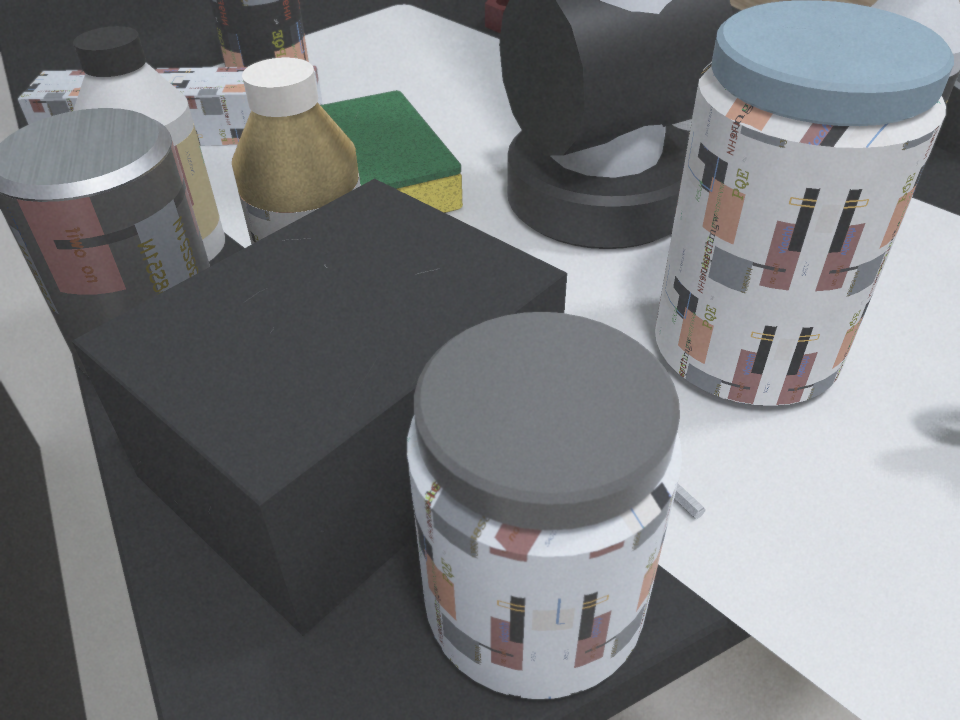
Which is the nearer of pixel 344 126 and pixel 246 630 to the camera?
pixel 246 630

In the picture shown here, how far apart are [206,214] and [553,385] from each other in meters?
0.293

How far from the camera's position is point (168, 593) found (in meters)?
0.303

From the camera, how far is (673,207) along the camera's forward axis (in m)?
0.452

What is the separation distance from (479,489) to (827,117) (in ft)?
0.588

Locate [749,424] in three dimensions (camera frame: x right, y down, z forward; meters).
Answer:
(0.121, 0.029, 0.361)

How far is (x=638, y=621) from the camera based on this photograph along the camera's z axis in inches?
10.37

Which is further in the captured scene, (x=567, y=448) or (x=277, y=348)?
(x=277, y=348)

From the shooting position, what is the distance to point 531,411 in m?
0.219

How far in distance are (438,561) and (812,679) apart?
0.141 m

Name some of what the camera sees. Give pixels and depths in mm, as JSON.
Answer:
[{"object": "can", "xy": [99, 214], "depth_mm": 319}, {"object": "box", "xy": [304, 385], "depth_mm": 271}]

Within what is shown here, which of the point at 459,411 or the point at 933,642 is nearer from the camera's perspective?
the point at 459,411

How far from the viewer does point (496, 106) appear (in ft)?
1.959

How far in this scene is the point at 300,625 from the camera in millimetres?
284

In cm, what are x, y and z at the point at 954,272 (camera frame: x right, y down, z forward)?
(26.1, -4.8, 44.1)

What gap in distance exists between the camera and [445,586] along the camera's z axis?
0.797ft

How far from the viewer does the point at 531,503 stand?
0.654 feet
